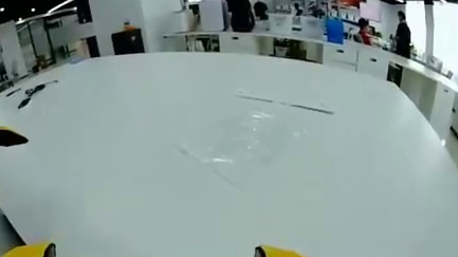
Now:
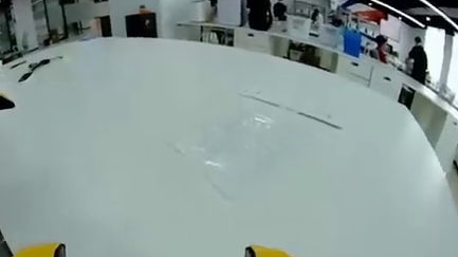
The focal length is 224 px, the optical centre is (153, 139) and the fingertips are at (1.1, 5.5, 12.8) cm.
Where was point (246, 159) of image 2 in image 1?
[249, 152]
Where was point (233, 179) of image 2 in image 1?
[238, 173]
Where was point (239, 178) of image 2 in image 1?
[245, 170]
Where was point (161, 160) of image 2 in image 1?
[170, 163]
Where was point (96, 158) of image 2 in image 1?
[110, 170]
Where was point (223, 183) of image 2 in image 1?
[230, 178]
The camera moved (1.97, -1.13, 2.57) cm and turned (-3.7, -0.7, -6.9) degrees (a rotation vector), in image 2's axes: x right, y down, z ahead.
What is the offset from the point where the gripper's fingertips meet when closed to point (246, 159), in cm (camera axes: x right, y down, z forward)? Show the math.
Match in image 1: (249, 152)
Lens distortion: too large to triangulate
Depth ≈ 33.4 cm
Right of the camera ≈ 14.9 cm
Down from the camera ≈ 3.1 cm
Offset = (right, down, depth) − fingertips = (14.9, 3.1, 33.4) − (1.1, 5.5, 12.8) = (13.8, -2.4, 20.6) cm
Between the fingers? no
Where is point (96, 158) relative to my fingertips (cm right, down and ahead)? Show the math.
Match in image 1: (110, 170)
Lens distortion: small
With the camera's turn undone = (110, 170) rotated by (3.7, 0.7, 6.9) degrees = (111, 150)
Disparity in x = 111 − 96 = 15 px
Pixels from centre = 111 − 153 = -42 px
Depth = (focal length × move right − pixels from centre × move ahead) ÷ disparity = (224 × 1.97 − (-42) × 2.57) ÷ 15 = (441.28 − (-107.94)) ÷ 15 = 549.22 ÷ 15 = 36.6 cm
Right of the camera ≈ -9.5 cm
Down from the camera ≈ 3.0 cm
Offset = (right, down, depth) − fingertips = (-9.5, 3.0, 36.6) − (1.1, 5.5, 12.8) = (-10.6, -2.5, 23.8) cm
Between the fingers? no
